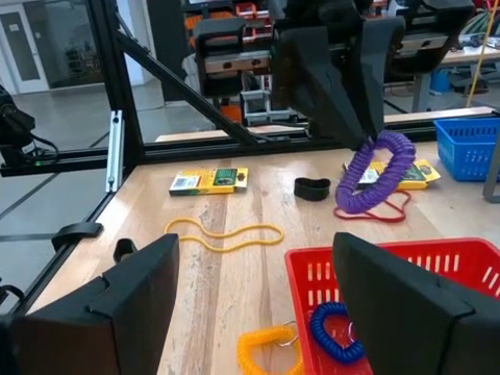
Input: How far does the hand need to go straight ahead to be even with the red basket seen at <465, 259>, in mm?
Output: roughly 127 millimeters
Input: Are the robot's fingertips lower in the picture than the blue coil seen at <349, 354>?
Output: no
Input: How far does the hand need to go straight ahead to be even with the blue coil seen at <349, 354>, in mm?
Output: roughly 81 millimeters
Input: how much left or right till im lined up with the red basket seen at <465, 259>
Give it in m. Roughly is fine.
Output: right: 0.18 meters
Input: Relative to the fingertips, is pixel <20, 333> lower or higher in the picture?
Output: lower
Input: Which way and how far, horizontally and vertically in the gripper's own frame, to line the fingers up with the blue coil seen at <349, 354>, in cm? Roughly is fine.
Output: right: 8 centimeters; down: 13 centimeters
